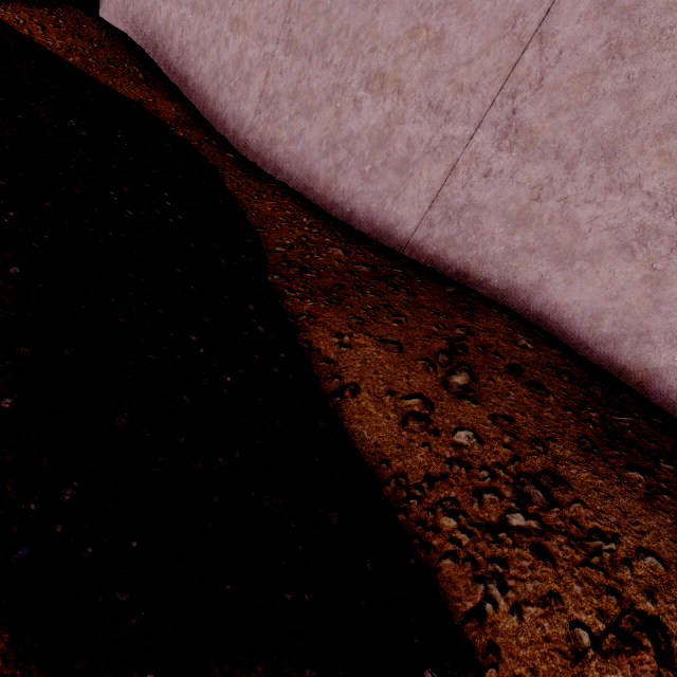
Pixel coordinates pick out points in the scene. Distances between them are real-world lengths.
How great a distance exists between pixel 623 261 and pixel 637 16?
5.83ft

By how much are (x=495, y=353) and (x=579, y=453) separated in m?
0.81

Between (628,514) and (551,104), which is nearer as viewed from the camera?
(628,514)

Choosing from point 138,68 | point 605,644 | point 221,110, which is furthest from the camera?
point 138,68

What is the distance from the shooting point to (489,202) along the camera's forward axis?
10.6ft

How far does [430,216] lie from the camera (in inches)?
144

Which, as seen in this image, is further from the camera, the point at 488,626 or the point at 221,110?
the point at 221,110

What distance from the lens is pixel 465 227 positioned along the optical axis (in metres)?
3.39

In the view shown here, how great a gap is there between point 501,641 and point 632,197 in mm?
2989

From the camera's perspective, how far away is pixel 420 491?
5.39ft

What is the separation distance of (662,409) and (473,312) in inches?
57.9

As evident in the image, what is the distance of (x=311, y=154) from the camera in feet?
16.0

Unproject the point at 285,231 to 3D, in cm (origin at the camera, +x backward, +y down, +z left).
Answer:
(-389, -123, 61)

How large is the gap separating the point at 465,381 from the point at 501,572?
3.37 feet

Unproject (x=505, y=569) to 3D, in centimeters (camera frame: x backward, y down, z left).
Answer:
(-141, 96, -69)

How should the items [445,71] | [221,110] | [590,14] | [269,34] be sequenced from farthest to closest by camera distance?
[221,110] > [269,34] > [445,71] > [590,14]

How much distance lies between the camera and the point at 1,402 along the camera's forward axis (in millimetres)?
1179

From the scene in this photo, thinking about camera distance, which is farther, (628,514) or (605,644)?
(628,514)

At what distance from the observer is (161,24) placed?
830 cm

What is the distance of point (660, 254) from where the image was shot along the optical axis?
2441 mm

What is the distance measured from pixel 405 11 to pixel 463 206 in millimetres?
2398

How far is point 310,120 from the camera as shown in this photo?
4.86 m

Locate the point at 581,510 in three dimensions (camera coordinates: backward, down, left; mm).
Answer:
(-1540, 782, -1104)
